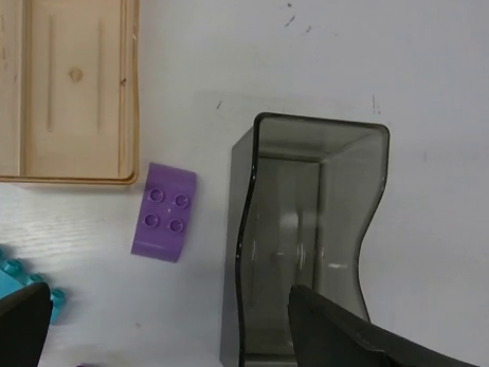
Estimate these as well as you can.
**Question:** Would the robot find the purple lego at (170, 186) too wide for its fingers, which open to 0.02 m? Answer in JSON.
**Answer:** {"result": true}

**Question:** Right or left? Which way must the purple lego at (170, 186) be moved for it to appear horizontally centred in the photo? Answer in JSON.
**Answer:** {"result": "right"}

